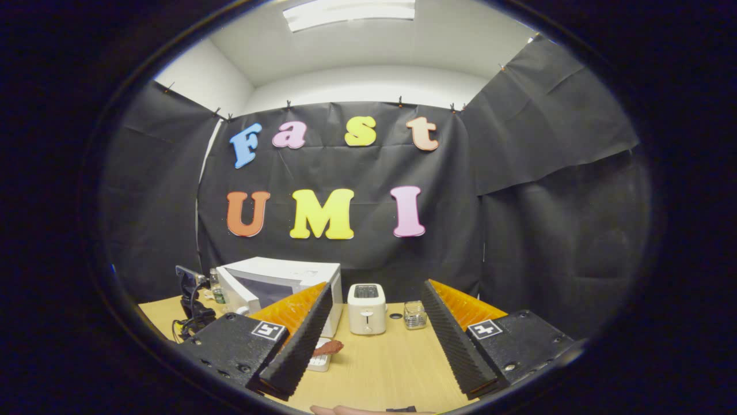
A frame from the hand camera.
does pixel column 406, row 141 sit closer to the lens than pixel column 422, row 279 does
Answer yes or no. Answer: No.
Guess how far pixel column 380, row 94 is from the lens. (Unit: inches) A rough figure will do. Answer: 46 in.
Find the distance between pixel column 222, row 215 and the camera. (Unit: inches) A rough figure will do. Answer: 35 in.
Distance, pixel column 222, row 215 to pixel column 380, row 94? (Unit: inches) A rough figure will do. Answer: 59 in.
What distance separates pixel column 506, row 281 from the camera? (Unit: inches) A rough figure will do. Answer: 26 in.
